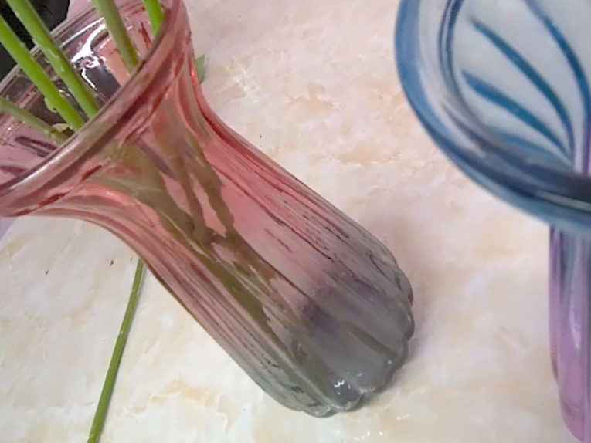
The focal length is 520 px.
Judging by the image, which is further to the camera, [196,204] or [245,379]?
[245,379]

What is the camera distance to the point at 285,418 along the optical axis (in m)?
0.327

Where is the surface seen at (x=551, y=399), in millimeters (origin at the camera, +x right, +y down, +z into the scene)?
(128, 82, 246)

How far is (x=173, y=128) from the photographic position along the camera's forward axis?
180mm

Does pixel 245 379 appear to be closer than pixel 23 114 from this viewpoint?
No

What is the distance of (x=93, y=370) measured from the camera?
1.481ft

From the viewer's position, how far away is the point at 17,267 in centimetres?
61.1

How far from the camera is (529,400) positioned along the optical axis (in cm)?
25.1

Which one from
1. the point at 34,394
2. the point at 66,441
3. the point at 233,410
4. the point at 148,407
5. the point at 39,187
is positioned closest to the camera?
the point at 39,187

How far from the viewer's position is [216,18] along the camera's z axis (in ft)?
2.252

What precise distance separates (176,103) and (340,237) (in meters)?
0.110

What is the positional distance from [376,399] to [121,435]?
7.82 inches

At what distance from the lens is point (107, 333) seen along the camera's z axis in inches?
18.33

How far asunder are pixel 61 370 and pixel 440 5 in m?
0.464

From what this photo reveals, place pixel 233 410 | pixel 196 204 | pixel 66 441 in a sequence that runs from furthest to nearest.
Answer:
pixel 66 441 → pixel 233 410 → pixel 196 204

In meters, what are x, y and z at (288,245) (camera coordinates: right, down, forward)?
(-0.001, 0.010, 0.234)

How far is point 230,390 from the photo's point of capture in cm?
36.2

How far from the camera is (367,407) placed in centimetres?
29.9

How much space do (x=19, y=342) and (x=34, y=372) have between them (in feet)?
0.171

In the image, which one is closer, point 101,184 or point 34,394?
point 101,184

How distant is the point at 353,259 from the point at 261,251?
0.185 ft

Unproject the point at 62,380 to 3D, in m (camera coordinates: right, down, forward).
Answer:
(-0.185, 0.121, 0.465)

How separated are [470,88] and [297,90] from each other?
16.56 inches
